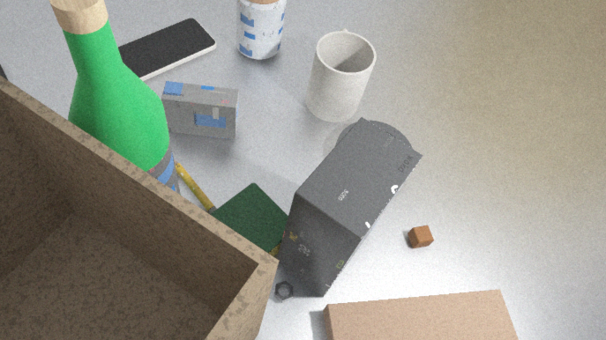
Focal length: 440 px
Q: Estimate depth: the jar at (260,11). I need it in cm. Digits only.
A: 58.3
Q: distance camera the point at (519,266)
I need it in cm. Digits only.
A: 54.6
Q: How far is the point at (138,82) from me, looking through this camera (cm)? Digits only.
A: 33.0
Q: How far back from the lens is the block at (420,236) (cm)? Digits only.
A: 52.5
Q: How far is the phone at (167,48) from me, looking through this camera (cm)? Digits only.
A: 63.8
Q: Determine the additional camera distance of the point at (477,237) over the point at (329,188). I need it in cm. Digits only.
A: 18.7
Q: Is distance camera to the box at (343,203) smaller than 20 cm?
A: Nope.
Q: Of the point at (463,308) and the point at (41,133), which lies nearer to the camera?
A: point at (41,133)
